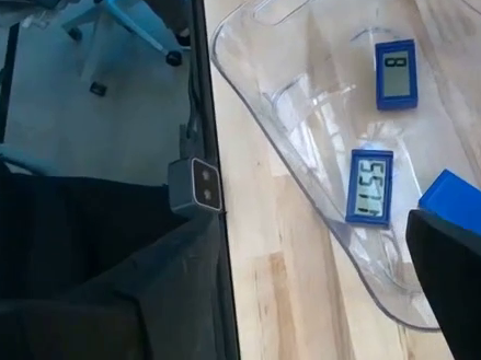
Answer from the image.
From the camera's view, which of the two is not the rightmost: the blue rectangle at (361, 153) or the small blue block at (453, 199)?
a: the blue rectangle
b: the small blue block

a

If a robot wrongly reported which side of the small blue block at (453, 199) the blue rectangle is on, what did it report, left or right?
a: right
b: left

a

